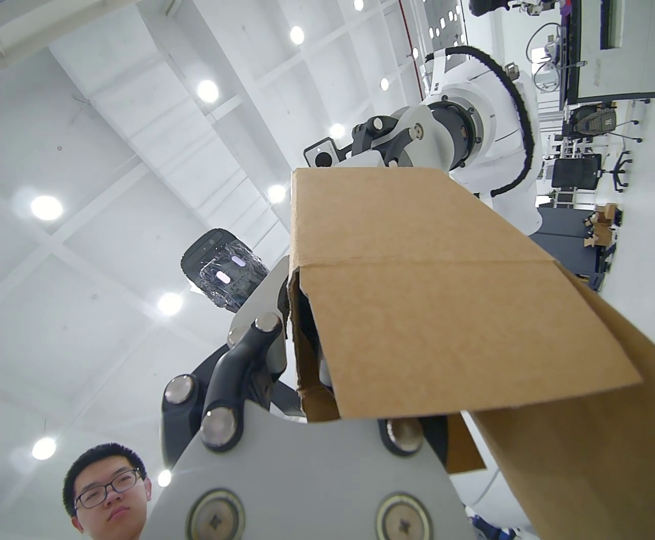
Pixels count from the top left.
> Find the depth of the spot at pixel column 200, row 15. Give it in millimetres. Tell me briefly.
From the lens, the spot at pixel column 200, row 15 is about 2765 millimetres away.
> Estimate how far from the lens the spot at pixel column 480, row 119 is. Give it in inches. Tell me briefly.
The camera sees the spot at pixel column 480, row 119 at a depth of 8.5 inches.
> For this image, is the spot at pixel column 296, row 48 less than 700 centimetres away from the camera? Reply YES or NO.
YES
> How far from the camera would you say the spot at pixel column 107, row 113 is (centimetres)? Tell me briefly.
The spot at pixel column 107, row 113 has a depth from the camera of 231.3 centimetres.
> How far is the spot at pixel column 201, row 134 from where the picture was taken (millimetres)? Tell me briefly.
The camera sees the spot at pixel column 201, row 134 at a depth of 2859 millimetres.
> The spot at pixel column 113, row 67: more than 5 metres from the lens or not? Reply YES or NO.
NO
